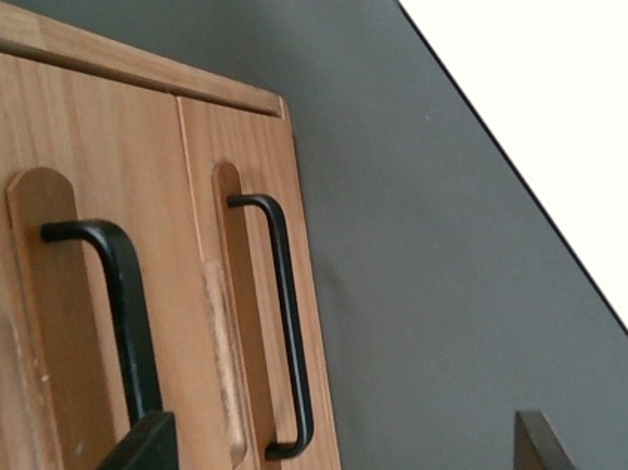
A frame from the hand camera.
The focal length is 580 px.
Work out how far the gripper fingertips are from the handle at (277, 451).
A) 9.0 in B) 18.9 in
A
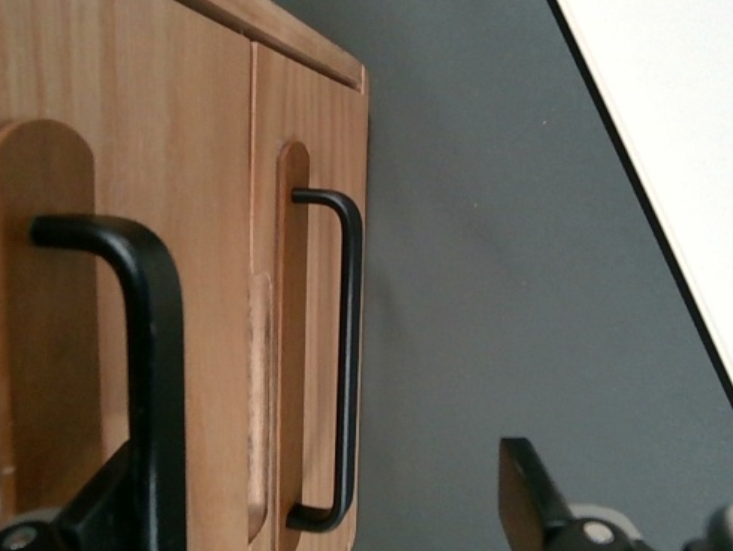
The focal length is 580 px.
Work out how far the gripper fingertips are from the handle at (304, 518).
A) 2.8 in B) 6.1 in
B
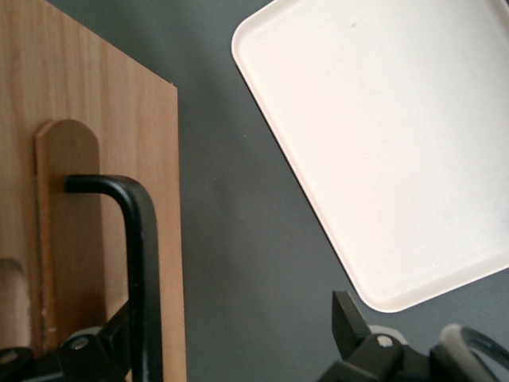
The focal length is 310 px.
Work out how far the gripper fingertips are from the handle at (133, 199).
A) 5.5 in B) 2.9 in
B
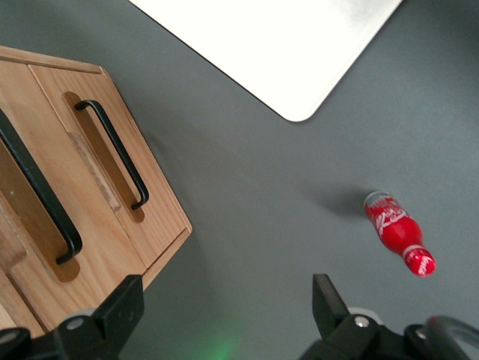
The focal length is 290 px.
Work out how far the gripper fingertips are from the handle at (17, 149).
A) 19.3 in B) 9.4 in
B
